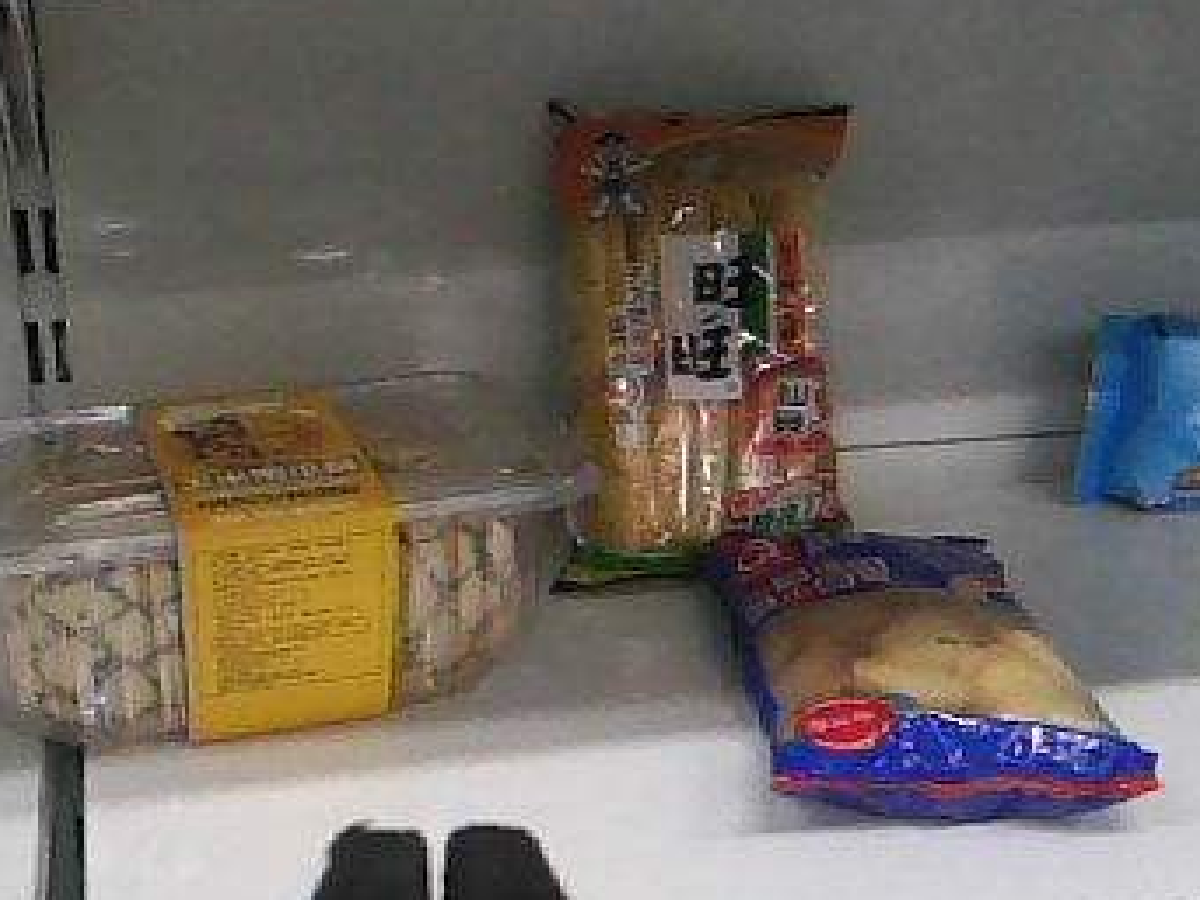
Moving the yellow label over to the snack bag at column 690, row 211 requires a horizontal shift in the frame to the right.
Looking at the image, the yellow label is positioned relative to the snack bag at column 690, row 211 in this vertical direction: down.
